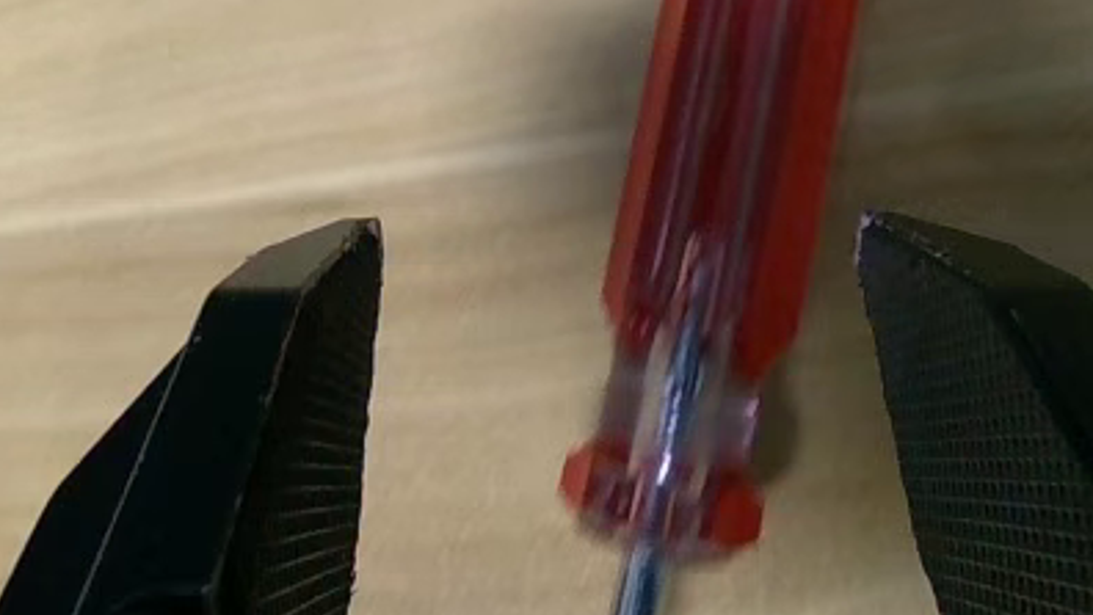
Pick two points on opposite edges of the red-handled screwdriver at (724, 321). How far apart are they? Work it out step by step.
Real size ≈ 2.2 cm
Edges: (606, 298), (793, 335)
Size in the image = √((793 − 606)² + (335 − 298)²) = 191 px
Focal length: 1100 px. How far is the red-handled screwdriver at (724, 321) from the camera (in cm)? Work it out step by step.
Distance = focal length × real size / size in the image = 1100 × 2.2 / 191 = 12.7 cm
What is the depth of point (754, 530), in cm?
12.3
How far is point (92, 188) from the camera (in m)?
0.169
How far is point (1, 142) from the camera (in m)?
0.176
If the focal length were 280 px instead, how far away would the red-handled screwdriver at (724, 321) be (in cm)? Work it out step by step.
Distance = focal length × real size / size in the image = 280 × 2.2 / 191 = 3.2 cm
